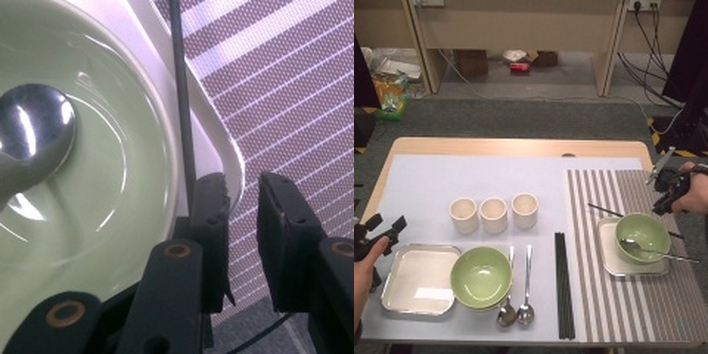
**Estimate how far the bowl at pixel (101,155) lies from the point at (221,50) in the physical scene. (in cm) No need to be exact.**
The distance is about 8 centimetres.

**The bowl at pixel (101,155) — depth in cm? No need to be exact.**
Around 16 centimetres.

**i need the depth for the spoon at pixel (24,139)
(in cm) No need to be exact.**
Around 15 centimetres.

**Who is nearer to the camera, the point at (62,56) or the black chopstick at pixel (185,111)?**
The point at (62,56) sits closer.

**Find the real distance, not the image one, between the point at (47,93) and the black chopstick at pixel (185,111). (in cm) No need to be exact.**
Just about 6 centimetres.

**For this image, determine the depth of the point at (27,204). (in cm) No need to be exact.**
17 centimetres, roughly.

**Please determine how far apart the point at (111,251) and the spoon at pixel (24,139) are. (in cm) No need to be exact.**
Looks like 6 centimetres.

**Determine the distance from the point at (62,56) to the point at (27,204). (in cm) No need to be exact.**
They're about 7 centimetres apart.

